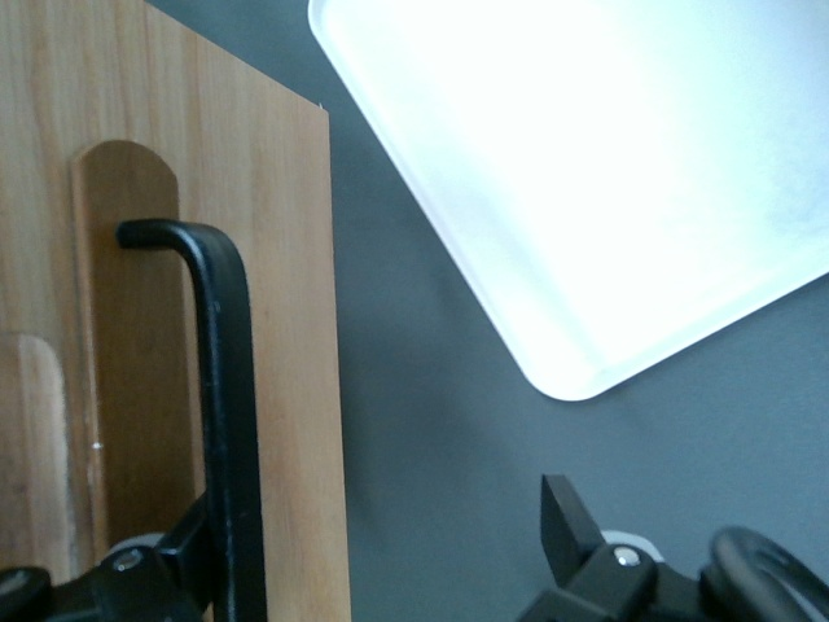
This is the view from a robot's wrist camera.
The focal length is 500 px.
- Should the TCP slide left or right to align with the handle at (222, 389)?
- I'd say left.
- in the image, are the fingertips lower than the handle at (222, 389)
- Yes.
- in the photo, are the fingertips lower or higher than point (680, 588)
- In the photo, the fingertips appear higher than point (680, 588).
